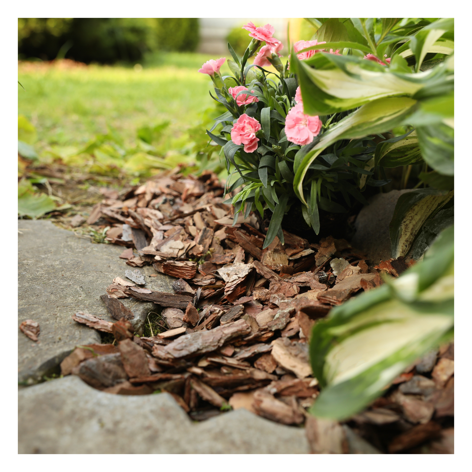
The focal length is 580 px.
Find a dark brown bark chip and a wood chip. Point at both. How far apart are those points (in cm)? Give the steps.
Dark brown bark chip: at (117, 308), depth: about 54.3 cm
Wood chip: at (92, 321), depth: about 51.6 cm
Offset across the image: about 1.8 cm
Depth offset = 54.3 - 51.6 = 2.7 cm
Distance = sqrt(offset across the image^2 + depth offset^2) = sqrt(1.8^2 + 2.7^2) = 3.2 cm
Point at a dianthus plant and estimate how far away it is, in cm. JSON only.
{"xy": [281, 136], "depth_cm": 56.5}
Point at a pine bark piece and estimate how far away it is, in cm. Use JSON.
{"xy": [204, 340], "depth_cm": 49.3}
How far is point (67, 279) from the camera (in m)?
0.583
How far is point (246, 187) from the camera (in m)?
0.594
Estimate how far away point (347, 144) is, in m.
0.551
